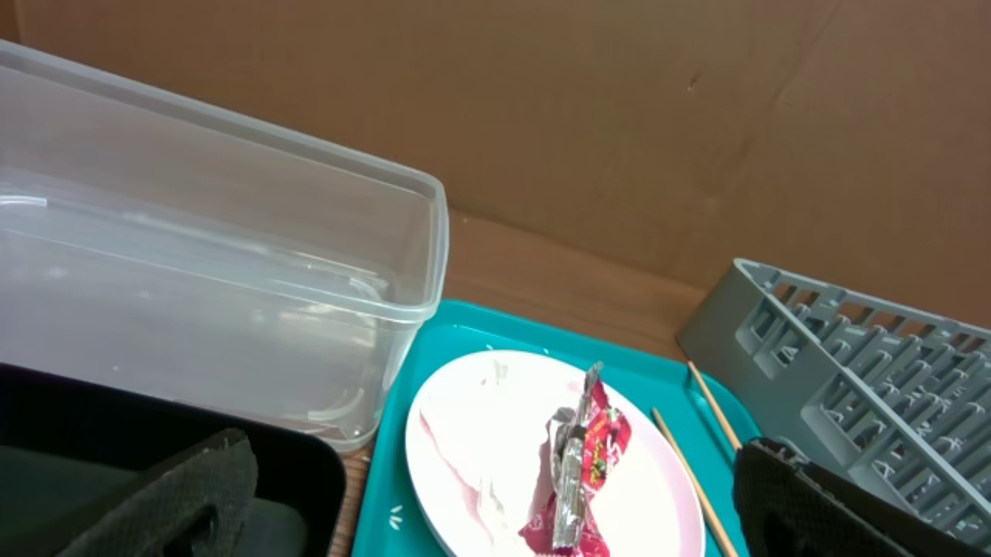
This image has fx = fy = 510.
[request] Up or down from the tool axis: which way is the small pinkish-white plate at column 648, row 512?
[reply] To aim directly at the small pinkish-white plate at column 648, row 512, the end effector must shift, in its own frame, down.
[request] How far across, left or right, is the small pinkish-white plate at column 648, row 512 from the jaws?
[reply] For the small pinkish-white plate at column 648, row 512: 0.093 m to the right.
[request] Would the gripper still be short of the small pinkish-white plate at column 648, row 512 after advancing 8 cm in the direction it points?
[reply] yep
